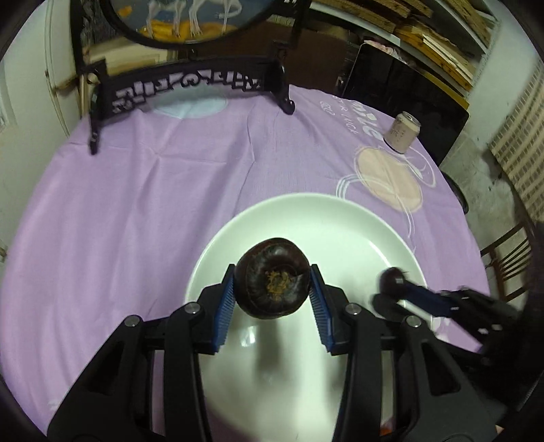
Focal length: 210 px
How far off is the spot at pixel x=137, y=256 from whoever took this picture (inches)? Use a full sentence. The range from the camera to the spot at pixel x=137, y=256 is 6.7 inches.
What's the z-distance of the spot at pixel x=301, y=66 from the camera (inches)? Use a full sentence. From where the picture was taken, the spot at pixel x=301, y=66 is about 32.7 inches away.
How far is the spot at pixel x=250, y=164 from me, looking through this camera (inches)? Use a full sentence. The camera sees the spot at pixel x=250, y=164 at a depth of 10.6 inches.
